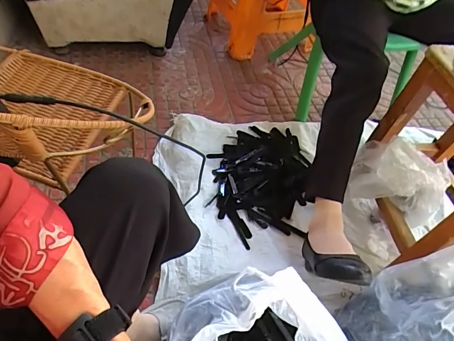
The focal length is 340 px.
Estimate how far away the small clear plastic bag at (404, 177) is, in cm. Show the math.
Edge pixels: (356, 157), (442, 200)
Physical span ≈ 21.0 cm
Span in pixels = √((442 − 356)² + (200 − 157)²) = 96 px
Distance = focal length × physical span / span in pixels = 340 × 21.0 / 96 = 74.4 cm
